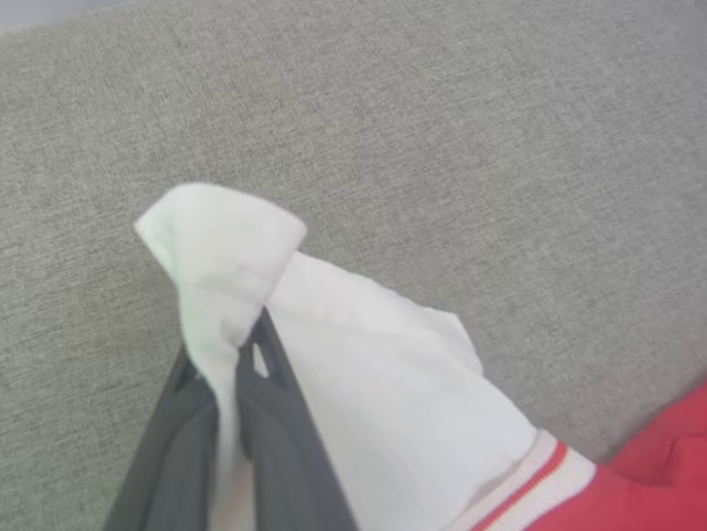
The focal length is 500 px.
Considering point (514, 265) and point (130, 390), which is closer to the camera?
point (130, 390)

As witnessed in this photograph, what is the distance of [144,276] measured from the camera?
6.08 inches

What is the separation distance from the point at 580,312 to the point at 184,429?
16.4 centimetres

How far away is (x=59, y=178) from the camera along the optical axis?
15.9 centimetres

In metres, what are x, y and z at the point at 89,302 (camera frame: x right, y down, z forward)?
(-0.084, 0.012, 0.147)

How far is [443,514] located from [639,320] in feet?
0.34

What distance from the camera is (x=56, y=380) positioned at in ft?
0.45

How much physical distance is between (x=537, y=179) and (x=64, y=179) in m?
0.18

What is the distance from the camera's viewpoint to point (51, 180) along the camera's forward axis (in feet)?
0.52

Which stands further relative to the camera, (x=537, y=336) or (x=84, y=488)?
(x=537, y=336)

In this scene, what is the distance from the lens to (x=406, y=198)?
19.1cm

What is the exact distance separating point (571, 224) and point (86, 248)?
0.18 metres

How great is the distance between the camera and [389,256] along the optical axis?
0.592ft

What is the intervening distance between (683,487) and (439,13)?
0.20m

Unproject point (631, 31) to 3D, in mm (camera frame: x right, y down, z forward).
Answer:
(127, -109, 258)

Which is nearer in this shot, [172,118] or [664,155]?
[172,118]

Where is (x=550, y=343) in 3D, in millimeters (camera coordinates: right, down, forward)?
(66, 27, 187)

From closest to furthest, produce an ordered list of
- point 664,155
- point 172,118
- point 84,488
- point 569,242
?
point 84,488 < point 172,118 < point 569,242 < point 664,155

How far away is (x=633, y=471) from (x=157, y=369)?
0.522ft

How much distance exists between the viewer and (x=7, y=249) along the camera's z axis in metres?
0.15

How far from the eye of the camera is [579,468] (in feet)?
0.56

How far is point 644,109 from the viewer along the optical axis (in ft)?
0.79

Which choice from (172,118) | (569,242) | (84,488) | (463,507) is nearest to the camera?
(84,488)
